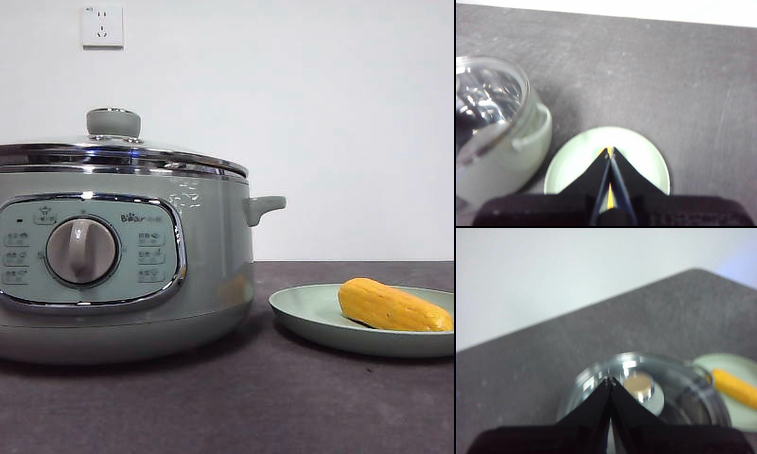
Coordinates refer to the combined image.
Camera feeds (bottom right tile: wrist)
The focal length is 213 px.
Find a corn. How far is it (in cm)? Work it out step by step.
Location: (735, 388)
Endpoints: (730, 397), (740, 379)
Span in pixels = √((740 - 730)² + (397 - 379)²) = 21 px
Real span ≈ 4.5 cm
Distance = focal length × real span / span in pixels = 213 × 4.5 / 21 = 45.6 cm
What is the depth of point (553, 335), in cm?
71.9
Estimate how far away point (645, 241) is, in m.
0.814
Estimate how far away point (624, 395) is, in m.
0.104
